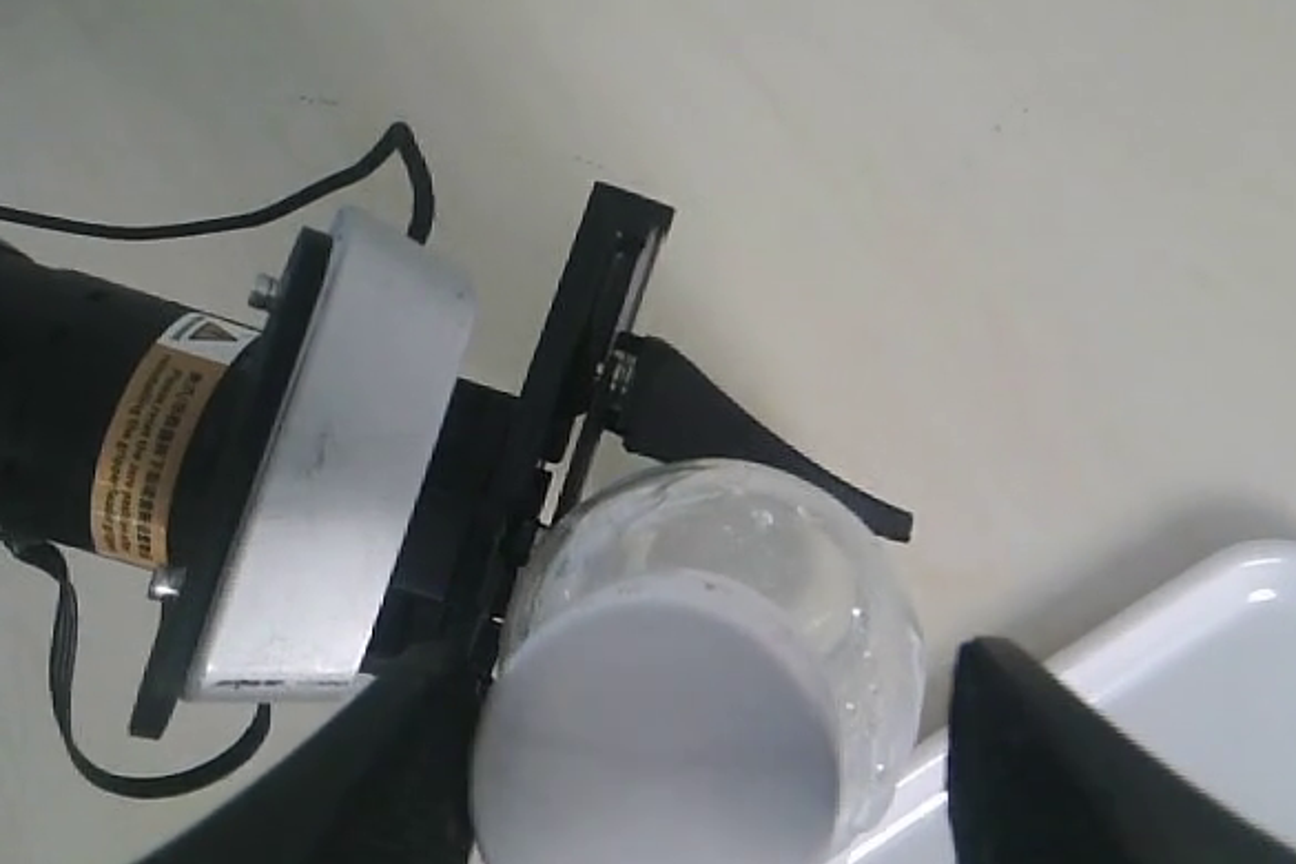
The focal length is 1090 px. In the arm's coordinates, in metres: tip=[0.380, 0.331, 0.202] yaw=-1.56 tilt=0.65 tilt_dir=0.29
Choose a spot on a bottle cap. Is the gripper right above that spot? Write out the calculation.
Bottle cap: at (665, 783)
Spot straight below the gripper: (720, 723)
Gap right in the picture ~ -0.001 m
Gap up in the picture ~ -0.005 m
Picture right, in the arm's axes = (cos(yaw), sin(yaw)) = (cos(-1.56), sin(-1.56)) = (0.011, -1.000)
Picture up, in the arm's axes = (-sin(yaw), cos(yaw)) = (1.000, 0.011)
Move = gap right * picture right + gap up * picture up = -0.001 * (0.011, -1.000) + (-0.005) * (1.000, 0.011) = (-0.005, 0.001) m
Goal = tip + move = (0.380, 0.331) + (-0.005, 0.001) = (0.375, 0.332) m
Distance to move = sqrt((-0.005)**2 + 0.001**2) = 0.005 m
Lined up (within 0.02 m)? 0.005 < 0.02, so yes
